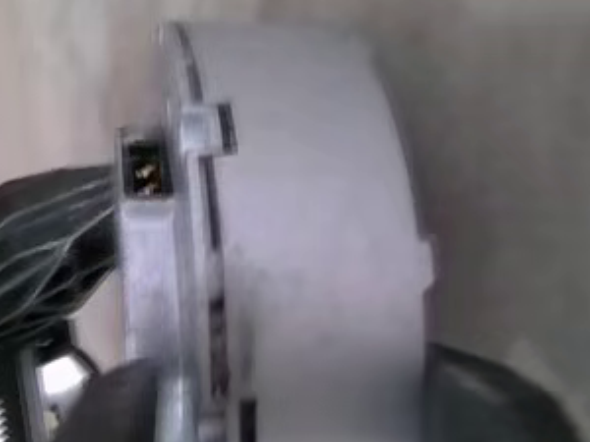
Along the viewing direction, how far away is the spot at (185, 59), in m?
around 0.102 m
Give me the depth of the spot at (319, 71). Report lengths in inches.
around 4.1 in
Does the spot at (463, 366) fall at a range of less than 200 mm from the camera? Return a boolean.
true
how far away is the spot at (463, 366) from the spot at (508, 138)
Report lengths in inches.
around 1.9 in
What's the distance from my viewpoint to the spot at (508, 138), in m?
around 0.122 m
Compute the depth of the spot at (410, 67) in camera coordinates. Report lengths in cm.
around 14.1 cm
